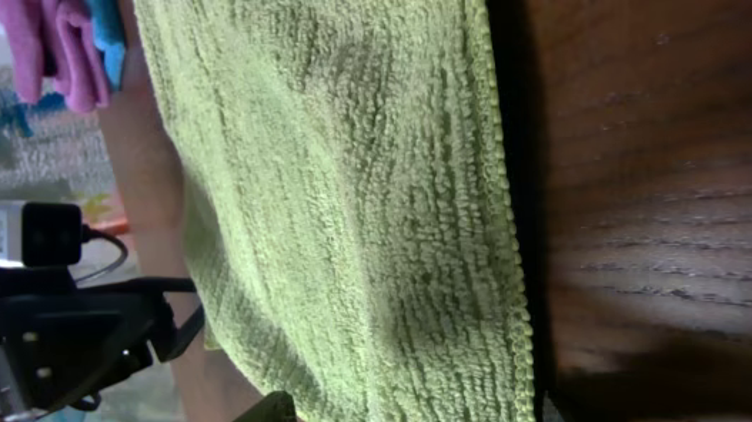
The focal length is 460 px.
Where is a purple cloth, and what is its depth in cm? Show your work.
Position in the image: (47, 23)
Opposite edges: (14, 62), (92, 41)
Apparent span = √((92 - 14)² + (62 - 41)²) = 81 px
Real span ≈ 6.8 cm
Distance from the camera = focal length × real span / apparent span = 460 × 6.8 / 81 = 38.6 cm
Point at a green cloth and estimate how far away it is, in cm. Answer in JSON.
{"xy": [327, 94], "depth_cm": 11.3}
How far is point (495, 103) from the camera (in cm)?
8.0
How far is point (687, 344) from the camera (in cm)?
6.9
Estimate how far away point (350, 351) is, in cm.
15.9
